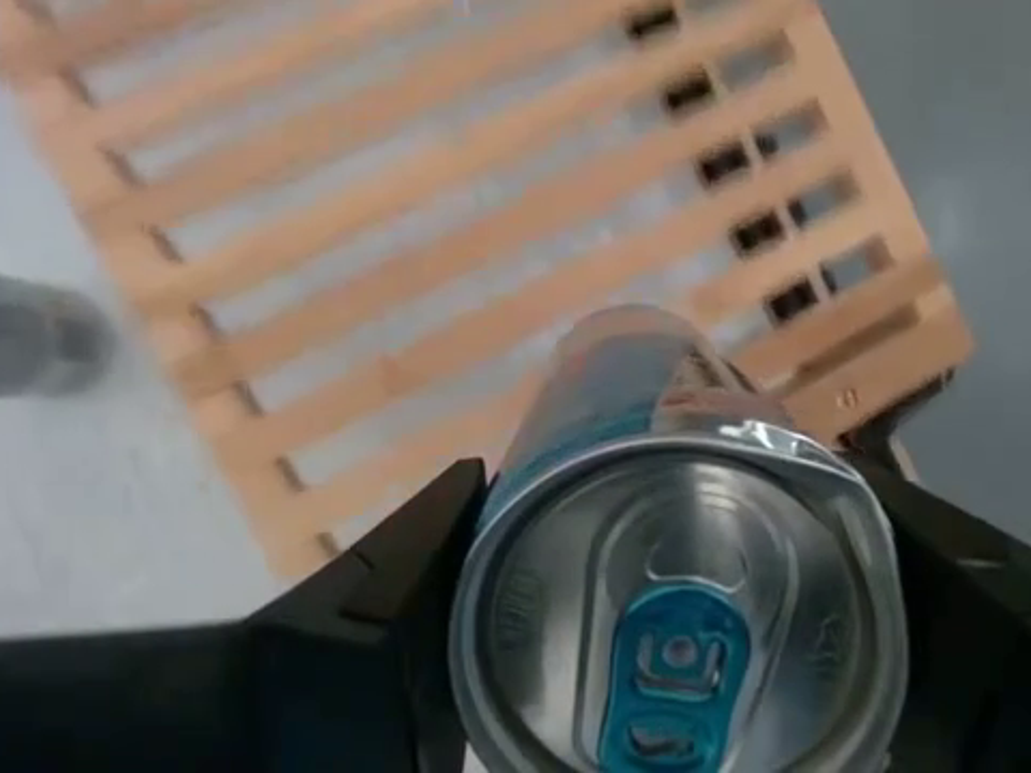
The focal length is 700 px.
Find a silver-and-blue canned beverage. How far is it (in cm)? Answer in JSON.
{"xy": [679, 643], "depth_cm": 7.7}
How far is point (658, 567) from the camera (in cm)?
7.8
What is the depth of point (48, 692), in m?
0.04
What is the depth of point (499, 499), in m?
0.08
